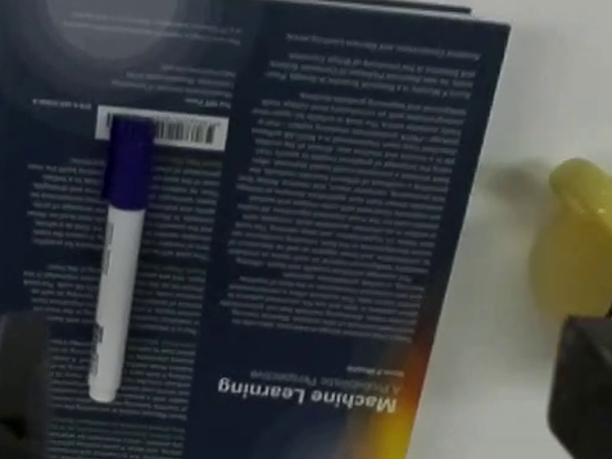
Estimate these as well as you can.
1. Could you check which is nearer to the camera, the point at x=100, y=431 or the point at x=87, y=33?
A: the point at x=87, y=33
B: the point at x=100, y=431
A
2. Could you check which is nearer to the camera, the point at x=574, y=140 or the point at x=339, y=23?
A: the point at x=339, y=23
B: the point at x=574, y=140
A
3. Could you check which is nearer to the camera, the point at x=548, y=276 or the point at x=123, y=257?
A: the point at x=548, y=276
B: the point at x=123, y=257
B
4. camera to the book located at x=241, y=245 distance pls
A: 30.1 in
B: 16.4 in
B
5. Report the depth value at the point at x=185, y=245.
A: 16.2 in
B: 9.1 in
A
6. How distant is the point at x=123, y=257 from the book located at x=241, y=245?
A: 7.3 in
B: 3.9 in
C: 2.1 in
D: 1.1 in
C
